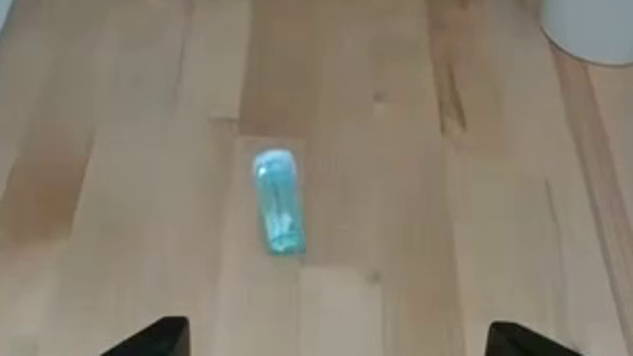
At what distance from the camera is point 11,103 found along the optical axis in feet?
1.500

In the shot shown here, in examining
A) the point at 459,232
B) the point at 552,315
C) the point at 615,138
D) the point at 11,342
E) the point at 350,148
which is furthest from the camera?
the point at 615,138

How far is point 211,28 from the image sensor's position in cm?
52.5

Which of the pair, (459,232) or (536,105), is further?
(536,105)

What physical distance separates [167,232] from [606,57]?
361 millimetres

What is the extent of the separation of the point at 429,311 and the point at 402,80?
19.0cm

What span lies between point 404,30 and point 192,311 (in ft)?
0.955

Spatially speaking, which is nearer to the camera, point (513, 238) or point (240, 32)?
point (513, 238)

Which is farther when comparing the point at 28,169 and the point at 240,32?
the point at 240,32

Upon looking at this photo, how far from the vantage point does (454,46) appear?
1.768 ft

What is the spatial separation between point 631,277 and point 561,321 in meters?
0.061

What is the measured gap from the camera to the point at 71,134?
0.446m

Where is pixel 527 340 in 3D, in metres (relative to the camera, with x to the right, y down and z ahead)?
(0.030, 0.023, 0.095)

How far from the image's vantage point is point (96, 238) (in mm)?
398

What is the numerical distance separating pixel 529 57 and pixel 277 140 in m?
0.218

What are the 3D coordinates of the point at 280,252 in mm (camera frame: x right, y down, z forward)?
(-22, 45, 400)

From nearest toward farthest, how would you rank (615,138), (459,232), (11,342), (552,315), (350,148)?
(11,342), (552,315), (459,232), (350,148), (615,138)

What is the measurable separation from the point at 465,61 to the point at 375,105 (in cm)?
8.9

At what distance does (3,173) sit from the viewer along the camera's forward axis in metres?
0.419

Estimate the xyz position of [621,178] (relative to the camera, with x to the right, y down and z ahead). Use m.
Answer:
(0.207, 0.001, 0.472)

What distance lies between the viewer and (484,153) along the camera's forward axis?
0.473 metres

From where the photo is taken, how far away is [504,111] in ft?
1.640

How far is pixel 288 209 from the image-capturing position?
40.0cm
